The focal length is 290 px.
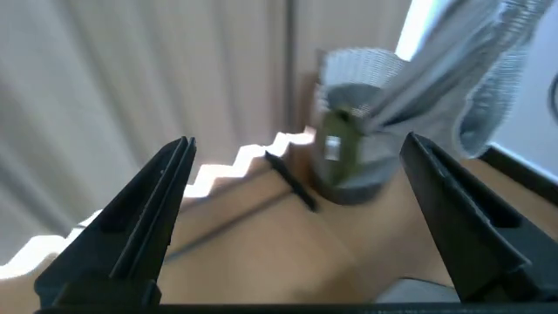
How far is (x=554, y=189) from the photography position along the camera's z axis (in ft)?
3.516

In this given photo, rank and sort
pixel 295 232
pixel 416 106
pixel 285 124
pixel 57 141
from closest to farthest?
1. pixel 416 106
2. pixel 57 141
3. pixel 295 232
4. pixel 285 124

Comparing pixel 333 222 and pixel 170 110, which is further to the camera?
pixel 333 222

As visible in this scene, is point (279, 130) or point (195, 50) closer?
point (195, 50)

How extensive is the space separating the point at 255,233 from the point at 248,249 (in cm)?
6.6

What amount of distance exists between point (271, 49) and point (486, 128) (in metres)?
0.699

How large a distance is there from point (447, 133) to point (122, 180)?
929 millimetres

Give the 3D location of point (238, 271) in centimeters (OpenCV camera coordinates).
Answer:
(-12.1, 37.8, 91.3)

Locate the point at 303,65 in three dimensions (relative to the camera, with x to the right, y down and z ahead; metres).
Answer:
(0.108, -0.343, 1.096)

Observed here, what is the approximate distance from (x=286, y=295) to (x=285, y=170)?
0.485m

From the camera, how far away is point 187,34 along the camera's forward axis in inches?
31.12

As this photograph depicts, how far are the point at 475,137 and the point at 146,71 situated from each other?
76.3cm

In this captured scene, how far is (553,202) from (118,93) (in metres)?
1.576

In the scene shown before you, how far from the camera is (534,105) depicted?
40.88 inches

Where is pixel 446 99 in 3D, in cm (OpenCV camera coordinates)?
(28.1, -9.0, 46.4)

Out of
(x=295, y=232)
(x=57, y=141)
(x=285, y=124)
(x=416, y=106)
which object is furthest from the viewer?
(x=285, y=124)

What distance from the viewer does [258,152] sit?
126.7cm

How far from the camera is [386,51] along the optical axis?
1082mm

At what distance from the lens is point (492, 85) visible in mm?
418

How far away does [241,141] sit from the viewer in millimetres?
1158

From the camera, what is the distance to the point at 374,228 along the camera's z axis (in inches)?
40.41

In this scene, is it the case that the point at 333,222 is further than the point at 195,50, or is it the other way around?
the point at 333,222

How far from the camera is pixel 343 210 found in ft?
3.526
